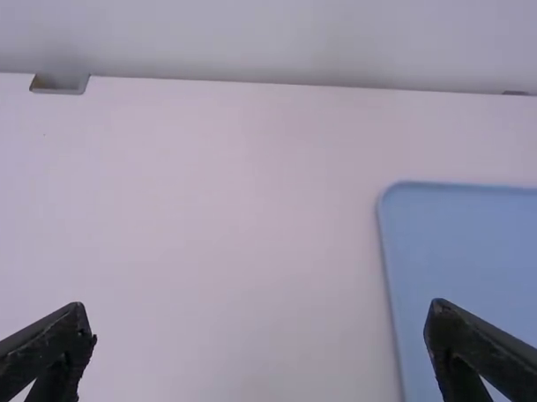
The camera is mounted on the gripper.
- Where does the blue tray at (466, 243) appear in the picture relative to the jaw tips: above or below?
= above
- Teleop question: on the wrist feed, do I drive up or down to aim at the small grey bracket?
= up
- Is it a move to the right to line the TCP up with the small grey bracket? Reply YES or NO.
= NO
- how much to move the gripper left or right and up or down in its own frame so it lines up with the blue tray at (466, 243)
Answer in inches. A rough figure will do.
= 8 to the right, 4 down
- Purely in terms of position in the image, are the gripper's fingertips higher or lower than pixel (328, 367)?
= higher
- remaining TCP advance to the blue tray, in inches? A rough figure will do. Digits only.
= 8
